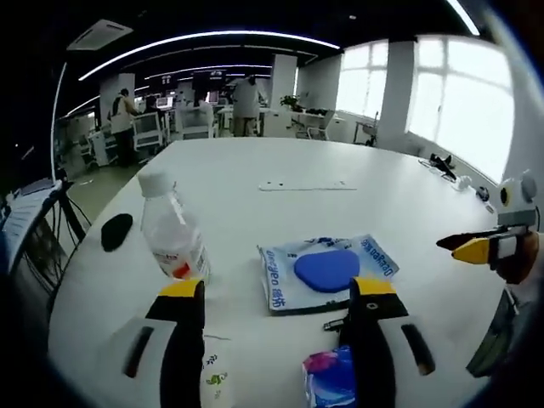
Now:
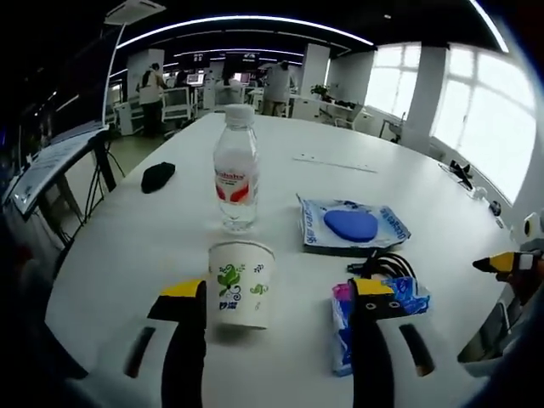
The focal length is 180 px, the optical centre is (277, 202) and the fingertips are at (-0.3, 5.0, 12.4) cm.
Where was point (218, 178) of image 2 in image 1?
[156, 257]
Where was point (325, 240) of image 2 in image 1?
[295, 300]
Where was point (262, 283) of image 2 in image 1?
[218, 373]
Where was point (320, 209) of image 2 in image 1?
[288, 257]
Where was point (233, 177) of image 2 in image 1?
[167, 257]
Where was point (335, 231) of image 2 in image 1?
[308, 284]
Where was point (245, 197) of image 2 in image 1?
[188, 273]
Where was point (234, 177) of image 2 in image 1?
[167, 257]
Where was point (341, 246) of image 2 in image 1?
[314, 305]
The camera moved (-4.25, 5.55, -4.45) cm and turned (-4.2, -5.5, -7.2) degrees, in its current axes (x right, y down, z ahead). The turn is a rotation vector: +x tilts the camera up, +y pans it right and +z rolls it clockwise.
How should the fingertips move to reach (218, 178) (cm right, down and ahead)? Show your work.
Match in image 1: (156, 257)
Lens distortion: too large to triangulate
Depth by eye ≈ 19.8 cm
Right of the camera ≈ -6.8 cm
Down from the camera ≈ -2.8 cm
From the fingertips = (right, down, depth) − fingertips = (-6.8, -2.8, 19.8) − (-0.3, 5.0, 12.4) = (-6.5, -7.8, 7.4) cm
Between the fingers? no
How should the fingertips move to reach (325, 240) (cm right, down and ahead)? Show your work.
Match in image 1: (295, 300)
Lens distortion: too large to triangulate
Depth by eye ≈ 25.4 cm
Right of the camera ≈ 7.0 cm
Down from the camera ≈ 5.6 cm
From the fingertips = (right, down, depth) − fingertips = (7.0, 5.6, 25.4) − (-0.3, 5.0, 12.4) = (7.3, 0.6, 13.0) cm
Between the fingers? no
